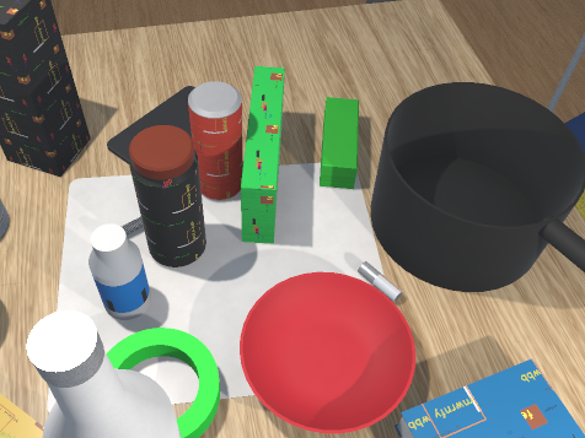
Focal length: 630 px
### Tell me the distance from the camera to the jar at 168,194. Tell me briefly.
55.8 centimeters or so.

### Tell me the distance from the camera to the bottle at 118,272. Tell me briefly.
55.7 centimeters or so.

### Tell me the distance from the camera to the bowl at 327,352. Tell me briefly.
60.2 centimeters or so.

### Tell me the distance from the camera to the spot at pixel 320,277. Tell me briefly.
62.6 centimeters or so.

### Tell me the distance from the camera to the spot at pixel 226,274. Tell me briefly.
65.5 centimeters or so.

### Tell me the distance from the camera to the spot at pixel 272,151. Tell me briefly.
64.0 centimeters or so.

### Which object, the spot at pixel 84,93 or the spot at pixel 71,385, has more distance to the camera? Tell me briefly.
Looks like the spot at pixel 84,93.

